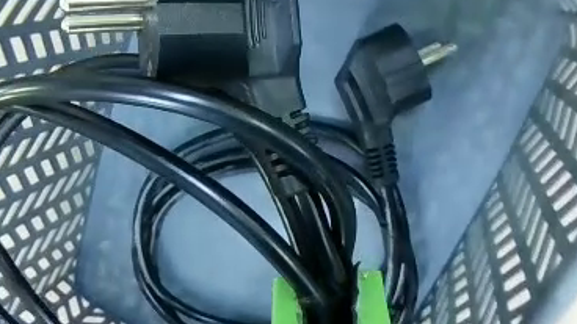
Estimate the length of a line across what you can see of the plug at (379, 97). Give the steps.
Actual span: about 3.4 cm
Edges: (335, 78), (407, 110)
Span in pixels = sqrt((407 - 335)^2 + (110 - 78)^2) = 79 px
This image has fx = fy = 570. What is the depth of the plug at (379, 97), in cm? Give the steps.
Distance from the camera = focal length * actual span / span in pixels = 570 * 3.4 / 79 = 24.5 cm
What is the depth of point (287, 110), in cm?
13.2
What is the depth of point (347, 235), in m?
0.136
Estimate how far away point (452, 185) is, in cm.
26.9
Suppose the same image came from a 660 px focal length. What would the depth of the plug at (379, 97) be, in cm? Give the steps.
Distance from the camera = focal length * actual span / span in pixels = 660 * 3.4 / 79 = 28.4 cm
